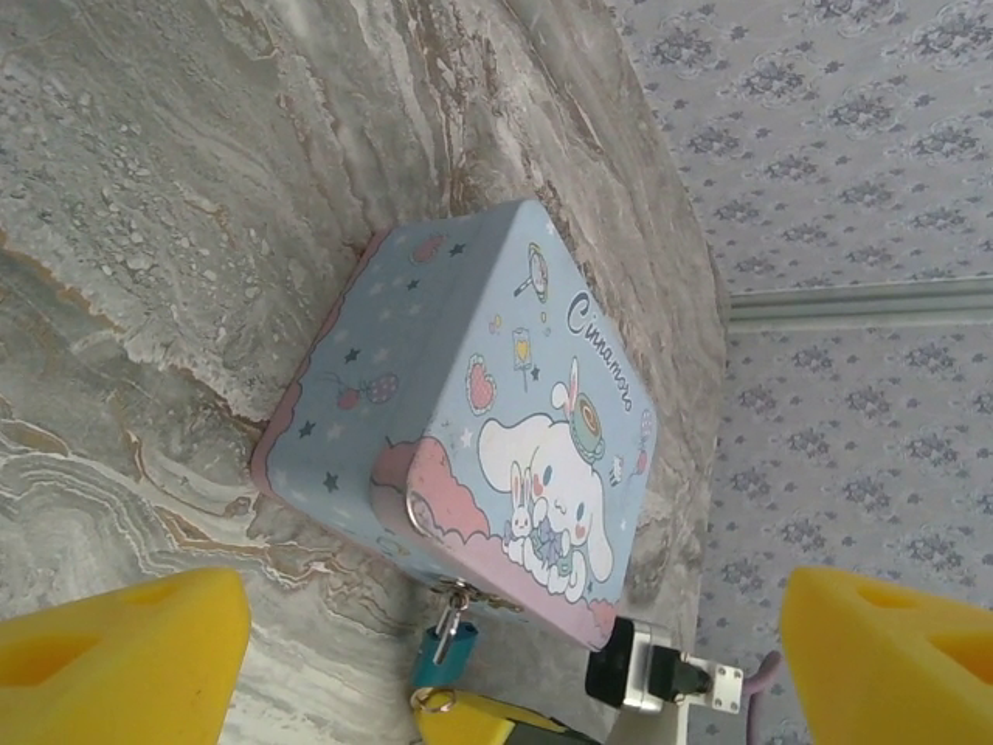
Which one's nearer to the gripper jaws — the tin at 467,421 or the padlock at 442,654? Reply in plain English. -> Of the two candidates, the tin at 467,421 and the padlock at 442,654, the one nearest the TCP is the tin.
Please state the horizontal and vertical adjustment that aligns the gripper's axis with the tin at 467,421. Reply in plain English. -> The sideways and vertical offset from the gripper's axis to the tin at 467,421 is 14 mm left and 24 mm down.
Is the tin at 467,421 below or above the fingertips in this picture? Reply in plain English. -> The tin at 467,421 appears above the fingertips in the picture.
